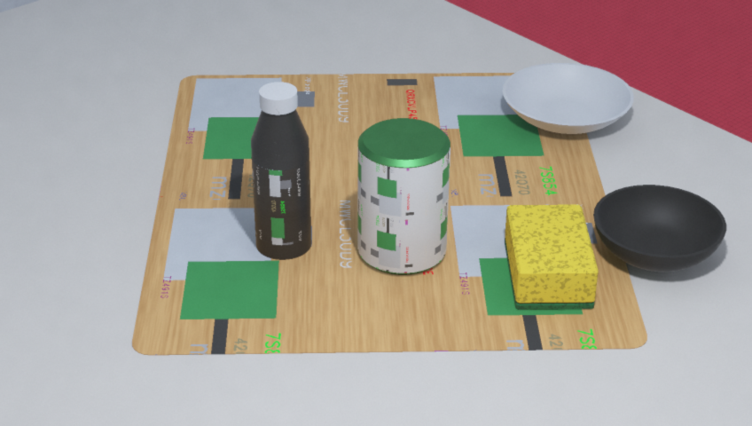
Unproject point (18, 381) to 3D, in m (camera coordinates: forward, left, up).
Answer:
(1.048, 0.265, -0.124)

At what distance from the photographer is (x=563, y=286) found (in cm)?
110.9

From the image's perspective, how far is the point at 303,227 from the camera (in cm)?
117.0

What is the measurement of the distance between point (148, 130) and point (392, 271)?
331 mm

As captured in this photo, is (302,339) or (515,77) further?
(515,77)

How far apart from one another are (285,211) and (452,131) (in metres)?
0.263

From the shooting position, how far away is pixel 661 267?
1137 mm

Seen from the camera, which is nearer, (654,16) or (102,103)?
(102,103)

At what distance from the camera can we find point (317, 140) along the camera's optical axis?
1341 millimetres

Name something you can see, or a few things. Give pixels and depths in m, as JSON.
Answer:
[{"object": "bowl", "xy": [567, 97], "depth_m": 1.406}]

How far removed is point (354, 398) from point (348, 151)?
1.146 ft

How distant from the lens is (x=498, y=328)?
110.2 centimetres

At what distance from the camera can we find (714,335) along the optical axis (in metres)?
1.098

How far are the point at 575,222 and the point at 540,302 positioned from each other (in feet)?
0.269

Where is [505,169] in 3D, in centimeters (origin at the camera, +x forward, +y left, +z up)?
(130.0, -11.8, 4.0)

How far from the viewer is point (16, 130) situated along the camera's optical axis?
1.355m

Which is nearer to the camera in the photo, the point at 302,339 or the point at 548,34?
the point at 302,339

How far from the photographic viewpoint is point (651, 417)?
1.019 m
